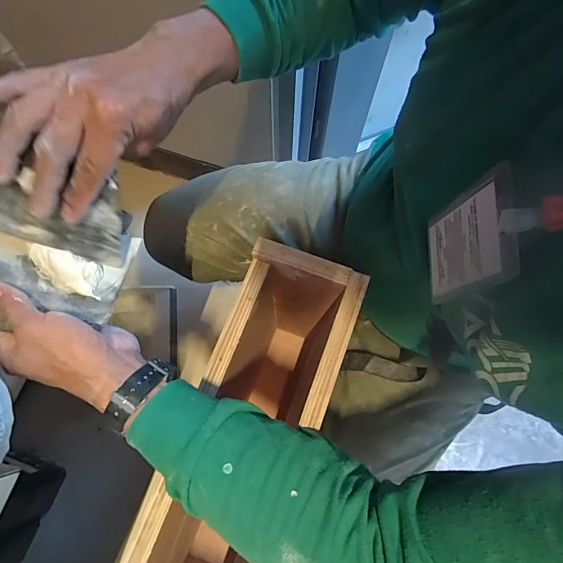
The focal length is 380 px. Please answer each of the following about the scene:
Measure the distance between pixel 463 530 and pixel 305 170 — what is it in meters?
0.47

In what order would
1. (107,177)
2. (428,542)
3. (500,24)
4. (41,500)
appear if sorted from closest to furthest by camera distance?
(500,24) → (428,542) → (107,177) → (41,500)

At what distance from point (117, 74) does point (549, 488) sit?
0.38 m

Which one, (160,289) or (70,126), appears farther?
(160,289)

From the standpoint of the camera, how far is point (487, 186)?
0.757ft

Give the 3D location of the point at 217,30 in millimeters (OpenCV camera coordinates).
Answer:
(-53, -207, 316)

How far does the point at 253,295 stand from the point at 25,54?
75.6cm

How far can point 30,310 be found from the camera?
306 millimetres

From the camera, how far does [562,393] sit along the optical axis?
0.694 feet

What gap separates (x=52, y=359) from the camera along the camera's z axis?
29.1 centimetres

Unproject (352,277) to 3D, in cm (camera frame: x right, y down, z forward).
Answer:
(7.1, -0.4, 38.6)

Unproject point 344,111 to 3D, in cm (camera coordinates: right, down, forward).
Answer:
(16.6, -44.5, 100.5)

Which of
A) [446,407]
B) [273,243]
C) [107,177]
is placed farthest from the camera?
[446,407]

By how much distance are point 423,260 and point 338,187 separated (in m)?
0.26

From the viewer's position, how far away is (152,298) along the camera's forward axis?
86.0cm

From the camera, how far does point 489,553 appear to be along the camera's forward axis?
209mm

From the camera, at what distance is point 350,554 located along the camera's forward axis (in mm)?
253

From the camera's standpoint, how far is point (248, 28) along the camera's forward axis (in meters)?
0.33

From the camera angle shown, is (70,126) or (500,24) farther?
(70,126)

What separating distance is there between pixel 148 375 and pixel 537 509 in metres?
0.27

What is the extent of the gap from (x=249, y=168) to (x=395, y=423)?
420mm

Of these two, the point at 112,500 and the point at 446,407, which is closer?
the point at 446,407

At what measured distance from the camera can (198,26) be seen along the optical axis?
315mm
